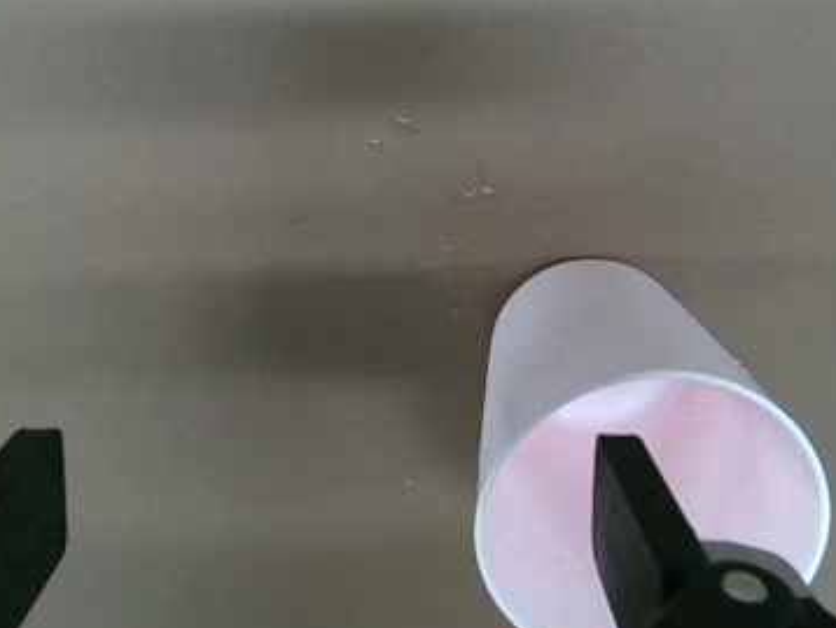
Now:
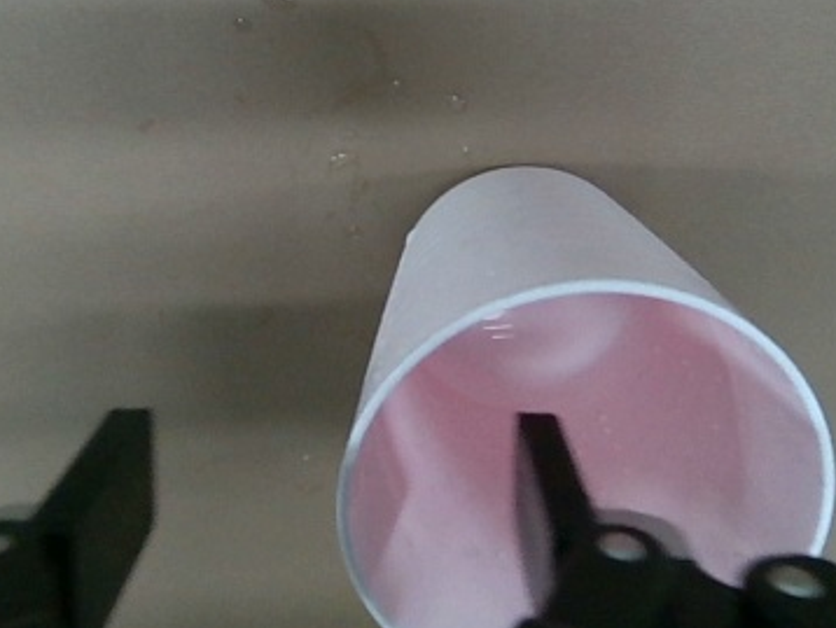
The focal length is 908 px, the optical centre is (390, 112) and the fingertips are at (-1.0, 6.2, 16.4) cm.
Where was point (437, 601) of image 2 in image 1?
[531, 592]
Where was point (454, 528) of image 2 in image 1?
[539, 538]
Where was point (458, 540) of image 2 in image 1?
[543, 547]
